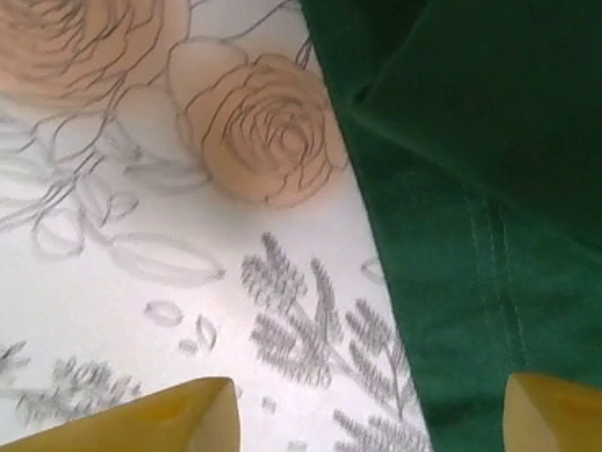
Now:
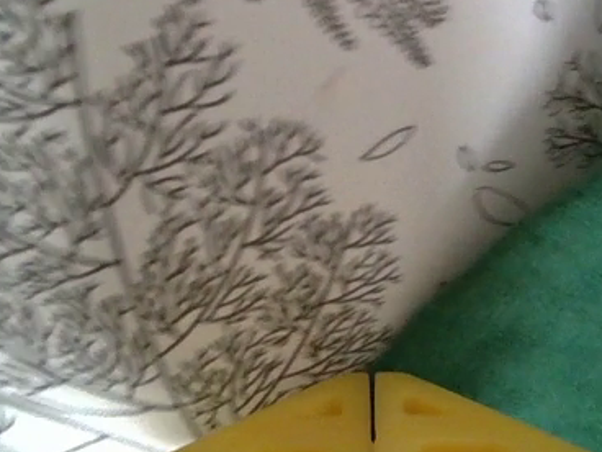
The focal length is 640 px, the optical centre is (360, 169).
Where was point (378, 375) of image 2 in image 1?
on the gripper
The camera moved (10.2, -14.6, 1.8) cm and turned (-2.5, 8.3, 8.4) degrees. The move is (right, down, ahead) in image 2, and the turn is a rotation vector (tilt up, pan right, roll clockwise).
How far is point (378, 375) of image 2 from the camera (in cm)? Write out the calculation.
Match in image 1: it moves with the camera, so can't triangulate
Estimated depth ≈ 8.8 cm
